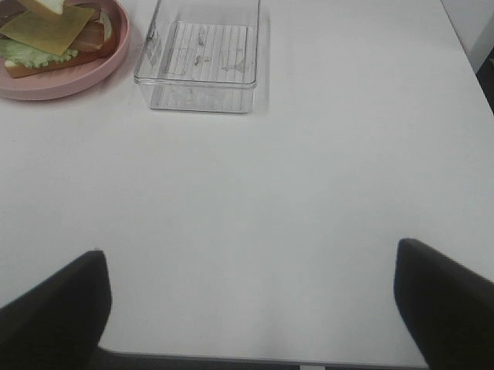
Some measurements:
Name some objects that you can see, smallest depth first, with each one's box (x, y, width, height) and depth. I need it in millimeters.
- pink plate: [0, 0, 130, 100], 431 mm
- sandwich: [0, 0, 117, 78], 473 mm
- clear plastic container: [134, 0, 126, 113], 508 mm

